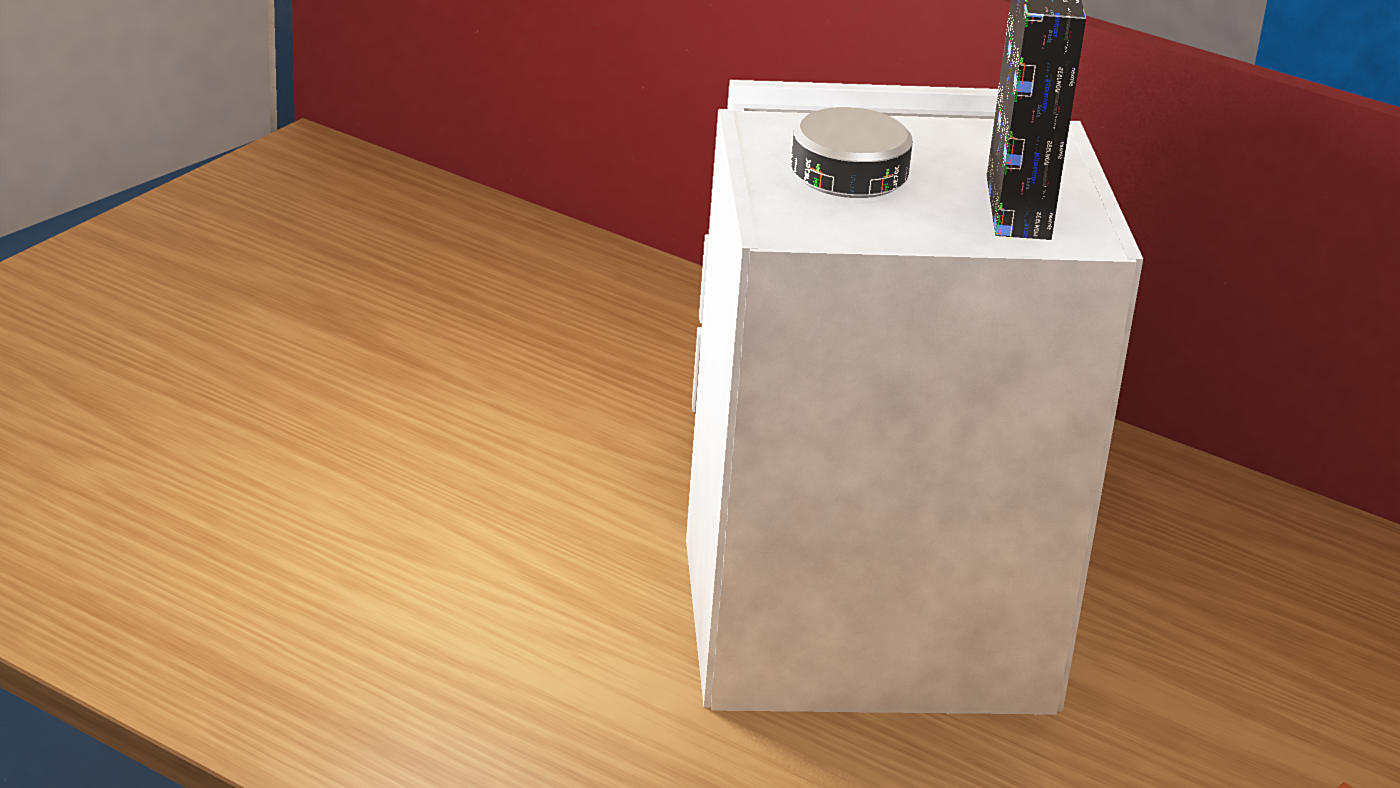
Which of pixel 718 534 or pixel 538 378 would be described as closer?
pixel 718 534

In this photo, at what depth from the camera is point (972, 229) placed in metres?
1.724

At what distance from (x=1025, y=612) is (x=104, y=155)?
2886mm

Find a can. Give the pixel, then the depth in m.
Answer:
[851,152], 1.736 m

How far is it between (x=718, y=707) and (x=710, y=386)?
9.54 inches

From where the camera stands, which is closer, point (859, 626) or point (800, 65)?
point (859, 626)

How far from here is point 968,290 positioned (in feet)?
5.581

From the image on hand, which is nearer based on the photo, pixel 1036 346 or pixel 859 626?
pixel 1036 346

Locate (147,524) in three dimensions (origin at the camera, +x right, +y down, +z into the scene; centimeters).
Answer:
(-45.3, 10.7, 203.7)

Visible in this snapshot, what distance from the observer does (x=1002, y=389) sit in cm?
174.4

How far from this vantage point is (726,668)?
1.856 m

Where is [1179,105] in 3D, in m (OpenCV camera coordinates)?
(0.408, -0.246, 2.116)

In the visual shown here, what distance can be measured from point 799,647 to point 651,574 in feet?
0.691

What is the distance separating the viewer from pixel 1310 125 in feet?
6.745

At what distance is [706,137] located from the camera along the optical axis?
241.5 centimetres

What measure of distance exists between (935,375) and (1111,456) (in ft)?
1.758

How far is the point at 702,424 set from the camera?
1.942 meters

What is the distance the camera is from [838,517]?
179.2 centimetres
